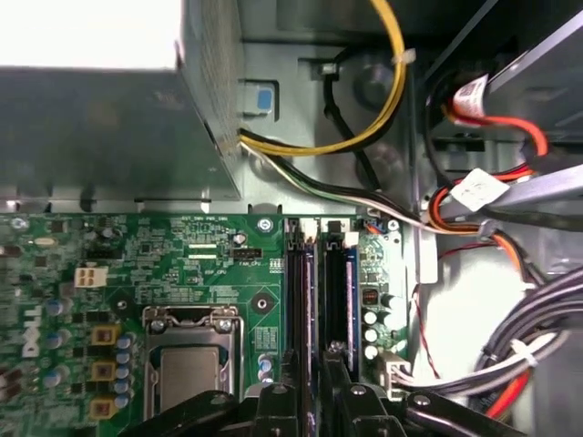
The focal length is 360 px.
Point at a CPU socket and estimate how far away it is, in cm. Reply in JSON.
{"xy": [192, 365], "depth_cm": 18.8}
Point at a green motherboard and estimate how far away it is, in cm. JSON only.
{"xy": [183, 247], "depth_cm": 19.9}
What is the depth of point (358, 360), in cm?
18.4
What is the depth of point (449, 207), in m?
0.182
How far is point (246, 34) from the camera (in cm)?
21.5
